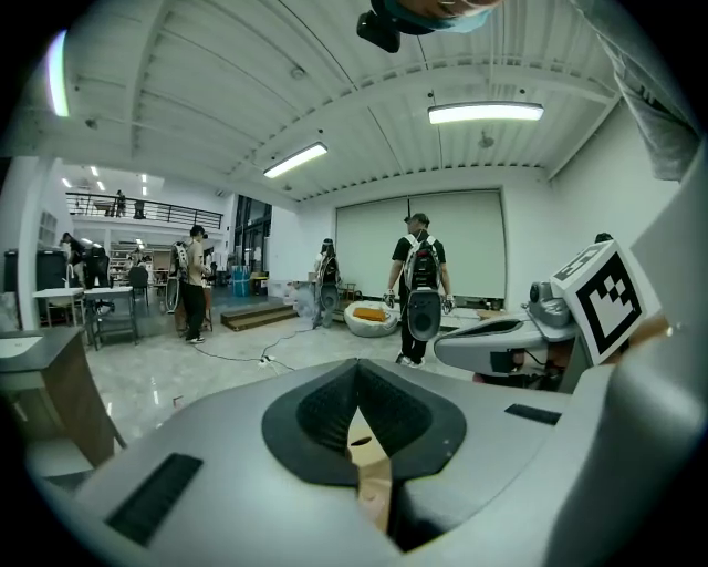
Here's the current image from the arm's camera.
distant one of the point at column 276, row 353, the point at column 378, row 216: point at column 378, row 216
the point at column 308, row 308 camera depth (feet): 11.6
true distance the point at column 276, row 353 to the point at column 294, row 302 (feet): 6.6
distance camera to the point at column 278, row 267 (feet): 15.8
closer to viewer the point at column 279, row 286 vs the point at column 294, row 302: point at column 294, row 302
the point at column 294, row 223 z distance from camera (feet): 14.5
